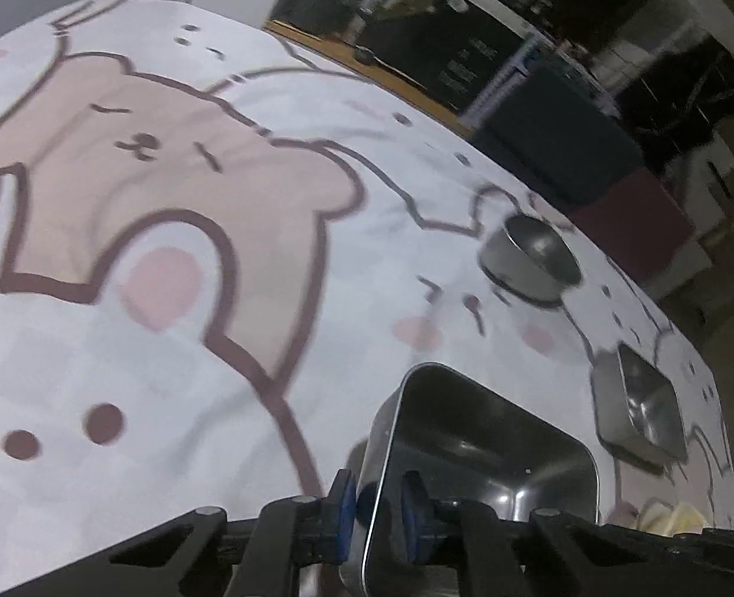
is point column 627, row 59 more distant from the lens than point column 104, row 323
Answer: yes
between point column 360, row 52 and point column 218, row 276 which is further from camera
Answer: point column 360, row 52
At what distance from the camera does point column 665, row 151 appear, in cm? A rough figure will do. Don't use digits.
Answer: one hundred sixty-seven centimetres
